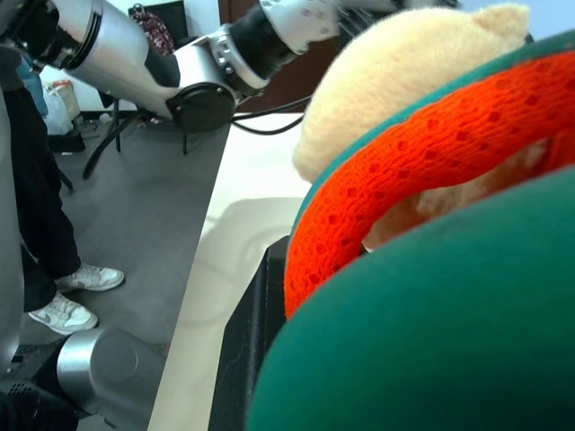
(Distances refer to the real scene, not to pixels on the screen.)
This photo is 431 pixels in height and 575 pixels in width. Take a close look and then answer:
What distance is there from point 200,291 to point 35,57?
0.224 meters

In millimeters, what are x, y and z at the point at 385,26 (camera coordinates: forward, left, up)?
(88, -26, 47)

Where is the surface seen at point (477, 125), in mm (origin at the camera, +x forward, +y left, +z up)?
(54, -30, 14)

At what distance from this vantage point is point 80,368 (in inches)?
13.51

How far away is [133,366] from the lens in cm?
38.5

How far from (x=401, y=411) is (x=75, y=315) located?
1172mm

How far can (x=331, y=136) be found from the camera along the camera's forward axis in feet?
0.287

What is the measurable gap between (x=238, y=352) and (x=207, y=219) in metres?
0.346

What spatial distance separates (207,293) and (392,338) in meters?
0.291

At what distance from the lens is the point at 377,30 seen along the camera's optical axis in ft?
0.289

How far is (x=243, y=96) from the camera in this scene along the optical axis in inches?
14.03

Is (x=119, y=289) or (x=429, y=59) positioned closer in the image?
(x=429, y=59)

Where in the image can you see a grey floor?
(136, 233)

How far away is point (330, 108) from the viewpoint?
0.286 feet

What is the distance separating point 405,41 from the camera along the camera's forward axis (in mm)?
83

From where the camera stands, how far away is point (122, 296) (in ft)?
3.685

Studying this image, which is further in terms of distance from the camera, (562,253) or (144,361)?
(144,361)

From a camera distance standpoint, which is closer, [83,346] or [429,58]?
[429,58]
